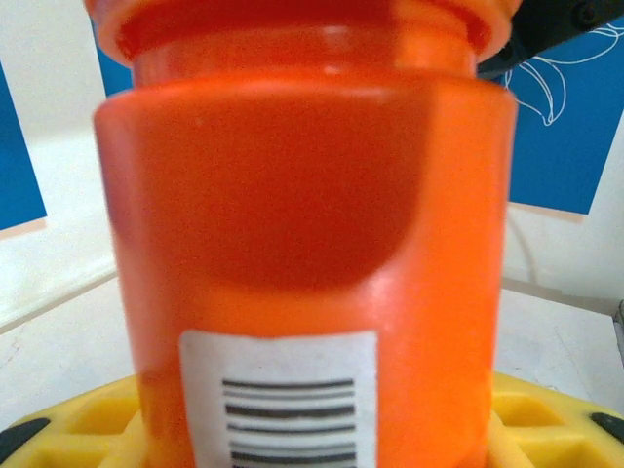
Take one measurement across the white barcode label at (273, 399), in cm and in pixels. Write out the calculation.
True size ≈ 2.6 cm
Opposite edges: (185, 399), (376, 399)
Apparent size = 376 − 185 = 191 px
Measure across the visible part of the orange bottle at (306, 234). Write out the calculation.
True size ≈ 5.5 cm
Opposite edges: (114, 234), (501, 234)
Apparent size = 501 − 114 = 387 px
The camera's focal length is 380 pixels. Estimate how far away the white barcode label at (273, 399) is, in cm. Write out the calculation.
Depth = focal length × true size / apparent size = 380 × 2.6 / 191 = 5.2 cm
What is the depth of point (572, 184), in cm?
56.4
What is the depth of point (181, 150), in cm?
4.5
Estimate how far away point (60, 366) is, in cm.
44.8
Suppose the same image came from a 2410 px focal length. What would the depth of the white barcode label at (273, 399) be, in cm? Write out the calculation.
Depth = focal length × true size / apparent size = 2410 × 2.6 / 191 = 32.8 cm
